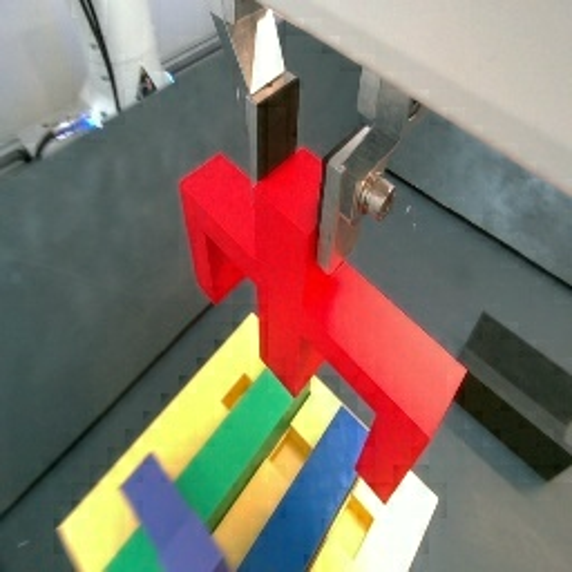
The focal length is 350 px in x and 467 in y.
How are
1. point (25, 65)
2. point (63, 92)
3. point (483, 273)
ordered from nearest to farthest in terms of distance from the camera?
point (483, 273) → point (25, 65) → point (63, 92)

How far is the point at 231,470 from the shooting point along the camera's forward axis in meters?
0.287

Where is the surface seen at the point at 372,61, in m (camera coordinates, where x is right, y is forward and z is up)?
(0.020, 0.073, 0.036)

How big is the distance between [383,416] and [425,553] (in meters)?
0.251

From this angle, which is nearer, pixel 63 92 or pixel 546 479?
pixel 546 479

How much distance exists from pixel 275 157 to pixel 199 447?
9.56 inches

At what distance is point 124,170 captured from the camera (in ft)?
1.351

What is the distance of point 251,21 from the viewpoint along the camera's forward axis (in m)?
0.119

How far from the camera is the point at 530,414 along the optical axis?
389 mm

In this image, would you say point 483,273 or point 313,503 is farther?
point 483,273

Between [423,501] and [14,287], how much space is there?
0.418 m

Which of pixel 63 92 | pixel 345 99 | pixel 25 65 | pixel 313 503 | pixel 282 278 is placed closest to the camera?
pixel 282 278

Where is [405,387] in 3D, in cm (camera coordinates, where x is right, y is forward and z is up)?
(5.1, 14.0, -3.0)

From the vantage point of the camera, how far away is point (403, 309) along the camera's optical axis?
47.1cm

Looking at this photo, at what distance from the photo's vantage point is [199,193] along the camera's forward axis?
0.643ft

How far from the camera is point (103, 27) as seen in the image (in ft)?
1.572

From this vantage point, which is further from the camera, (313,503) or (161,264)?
(161,264)

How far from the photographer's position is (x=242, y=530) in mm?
289

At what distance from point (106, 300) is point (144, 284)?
44 mm

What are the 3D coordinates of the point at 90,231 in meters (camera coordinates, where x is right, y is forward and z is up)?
(-0.212, 0.391, 0.048)

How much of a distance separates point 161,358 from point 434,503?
1.044 feet

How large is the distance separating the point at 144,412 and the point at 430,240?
17.42 inches

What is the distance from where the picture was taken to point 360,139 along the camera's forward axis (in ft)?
0.382
